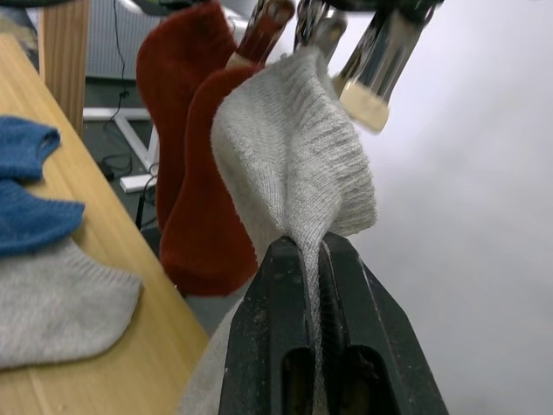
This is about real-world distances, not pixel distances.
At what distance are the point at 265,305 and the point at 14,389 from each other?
19.8 centimetres

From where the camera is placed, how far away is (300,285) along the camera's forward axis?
0.069 metres

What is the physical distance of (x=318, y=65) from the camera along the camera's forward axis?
110mm

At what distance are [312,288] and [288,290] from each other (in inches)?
0.44

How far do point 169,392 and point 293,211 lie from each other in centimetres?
18.1

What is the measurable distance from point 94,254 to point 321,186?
0.225 metres

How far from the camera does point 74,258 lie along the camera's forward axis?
239 millimetres

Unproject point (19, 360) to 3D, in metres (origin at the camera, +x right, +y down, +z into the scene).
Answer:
(-0.141, 0.084, 0.185)

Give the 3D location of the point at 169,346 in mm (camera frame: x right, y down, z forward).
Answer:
(-73, 95, 231)

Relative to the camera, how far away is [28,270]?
22.1 centimetres

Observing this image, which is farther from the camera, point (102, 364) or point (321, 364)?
point (102, 364)

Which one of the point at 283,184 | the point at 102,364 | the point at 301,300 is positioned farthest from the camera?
the point at 102,364

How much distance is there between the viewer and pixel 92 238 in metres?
0.266

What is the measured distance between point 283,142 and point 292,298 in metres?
0.056

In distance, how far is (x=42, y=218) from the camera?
9.75 inches

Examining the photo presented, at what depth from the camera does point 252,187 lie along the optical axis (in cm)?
10.3

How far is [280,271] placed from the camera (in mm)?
72

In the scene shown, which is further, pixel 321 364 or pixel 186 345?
pixel 186 345

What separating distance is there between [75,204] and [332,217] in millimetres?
248

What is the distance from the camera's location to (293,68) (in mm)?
113

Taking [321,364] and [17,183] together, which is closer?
[321,364]

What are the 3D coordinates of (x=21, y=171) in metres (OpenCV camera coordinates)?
(-0.209, -0.029, 0.275)

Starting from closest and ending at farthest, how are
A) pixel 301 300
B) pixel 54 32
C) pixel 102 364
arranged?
pixel 301 300, pixel 102 364, pixel 54 32
